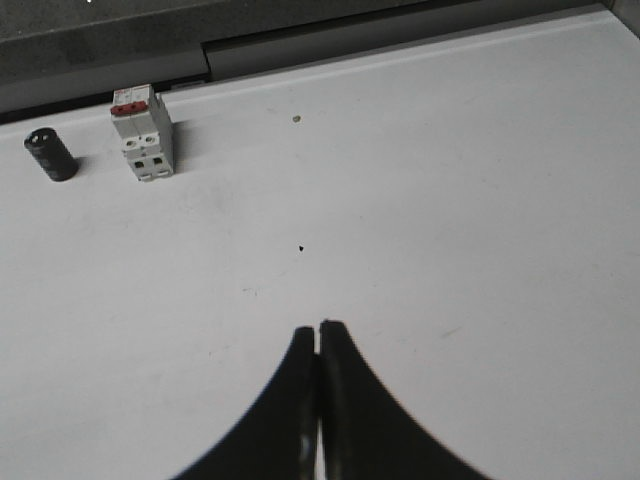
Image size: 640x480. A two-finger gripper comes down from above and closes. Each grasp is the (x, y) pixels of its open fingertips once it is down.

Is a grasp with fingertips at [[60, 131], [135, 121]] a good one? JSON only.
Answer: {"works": false, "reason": "finger_hits_object"}

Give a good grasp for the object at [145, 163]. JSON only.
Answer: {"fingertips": [[98, 134], [184, 115]]}

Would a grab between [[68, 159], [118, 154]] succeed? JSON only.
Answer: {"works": false, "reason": "finger_hits_object"}

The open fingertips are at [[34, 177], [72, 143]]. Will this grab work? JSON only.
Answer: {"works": true}

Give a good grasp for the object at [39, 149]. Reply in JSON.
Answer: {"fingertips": [[31, 173], [79, 147]]}

